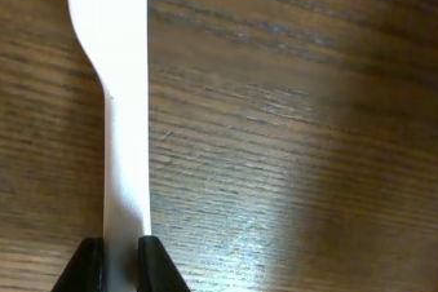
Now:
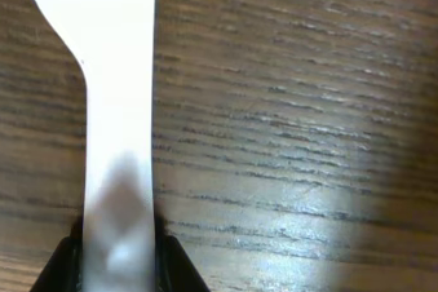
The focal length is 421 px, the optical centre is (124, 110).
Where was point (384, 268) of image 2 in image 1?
[390, 81]
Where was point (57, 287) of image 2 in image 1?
on the gripper
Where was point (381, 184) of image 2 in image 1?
out of view
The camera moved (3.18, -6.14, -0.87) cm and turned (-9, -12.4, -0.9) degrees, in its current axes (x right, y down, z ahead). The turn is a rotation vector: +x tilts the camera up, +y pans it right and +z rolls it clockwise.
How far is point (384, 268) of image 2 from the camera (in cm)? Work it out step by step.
Match in image 1: (390, 81)
Lens distortion: small
Without the rotation = (390, 81) rotated by (9, 12.4, 0.9) degrees = (552, 7)
Shift in y = 7 - 268 = -261 px
Pixels from centre = 7 - 110 = -103 px
Depth = (focal length × move down - pixels from centre × move ahead) / shift = (421 × (-6.14) - (-103) × (-0.87)) / (-261) = (-2584.94 - 89.61) / (-261) = -2674.55 / (-261) = 10.2 cm
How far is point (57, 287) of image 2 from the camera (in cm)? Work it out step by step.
Match in image 1: it moves with the camera, so can't triangulate
Depth ≈ 6.9 cm
